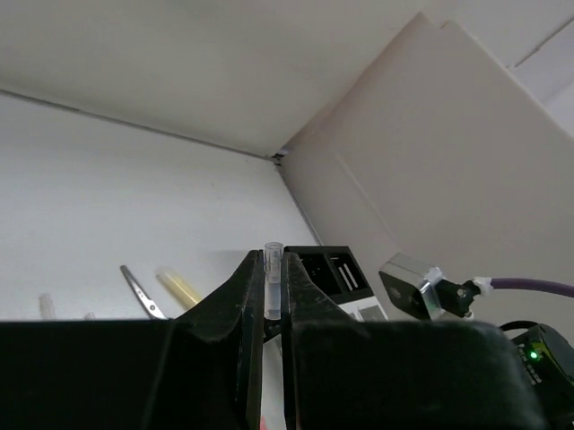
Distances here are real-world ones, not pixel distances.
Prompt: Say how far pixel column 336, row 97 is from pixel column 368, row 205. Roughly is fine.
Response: About 285mm.

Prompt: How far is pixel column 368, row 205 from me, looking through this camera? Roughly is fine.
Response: About 886mm.

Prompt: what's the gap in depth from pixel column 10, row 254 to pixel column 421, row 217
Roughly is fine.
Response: About 414mm.

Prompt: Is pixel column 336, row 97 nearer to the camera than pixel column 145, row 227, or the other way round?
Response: Pixel column 145, row 227.

